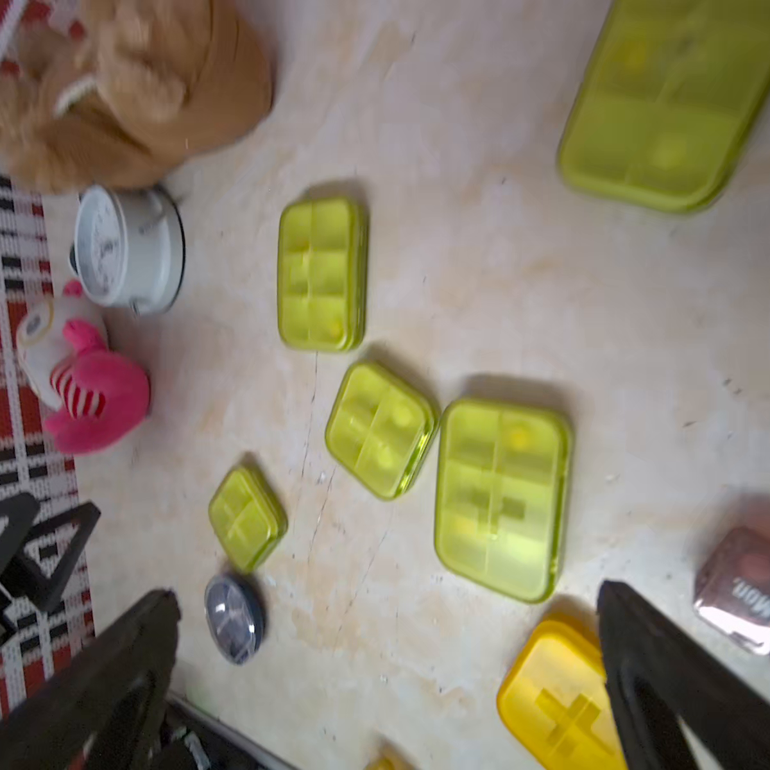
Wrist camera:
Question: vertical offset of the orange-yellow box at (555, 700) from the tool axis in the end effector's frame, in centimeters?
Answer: You'd move 15.1 centimeters down.

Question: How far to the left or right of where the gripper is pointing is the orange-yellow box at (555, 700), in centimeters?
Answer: About 8.9 centimeters right, I think.

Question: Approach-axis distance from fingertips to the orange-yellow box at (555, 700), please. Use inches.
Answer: The orange-yellow box at (555, 700) is 2.7 inches ahead.

